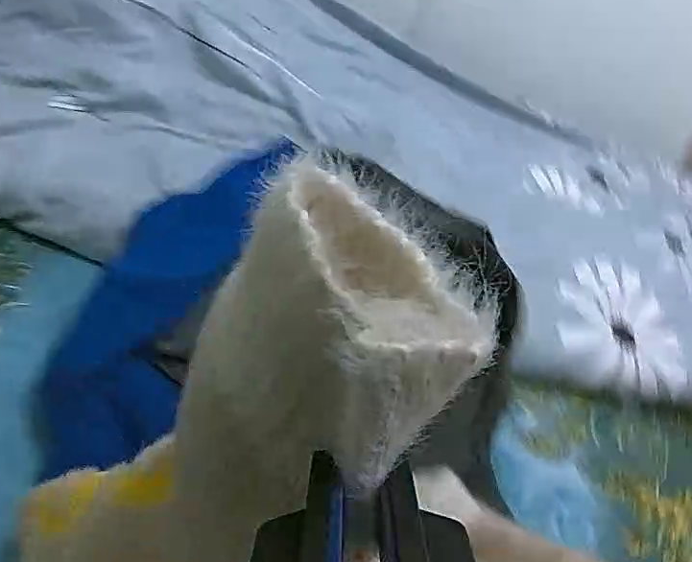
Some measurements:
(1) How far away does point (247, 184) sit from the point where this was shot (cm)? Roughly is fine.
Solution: 50
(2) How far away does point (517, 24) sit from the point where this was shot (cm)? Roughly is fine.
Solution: 148
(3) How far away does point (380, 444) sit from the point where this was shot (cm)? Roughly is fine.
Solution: 10
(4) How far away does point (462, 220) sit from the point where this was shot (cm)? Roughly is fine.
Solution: 58
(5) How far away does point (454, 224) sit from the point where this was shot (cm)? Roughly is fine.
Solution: 58
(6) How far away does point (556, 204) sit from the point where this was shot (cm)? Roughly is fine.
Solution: 77
